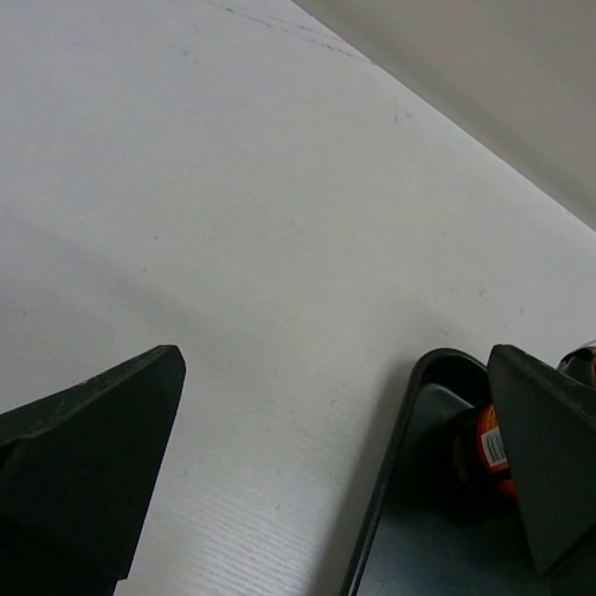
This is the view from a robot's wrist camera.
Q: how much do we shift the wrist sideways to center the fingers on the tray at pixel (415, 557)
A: Right by 0.040m
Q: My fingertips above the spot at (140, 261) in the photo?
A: No
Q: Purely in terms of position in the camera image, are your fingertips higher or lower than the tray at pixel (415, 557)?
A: Higher
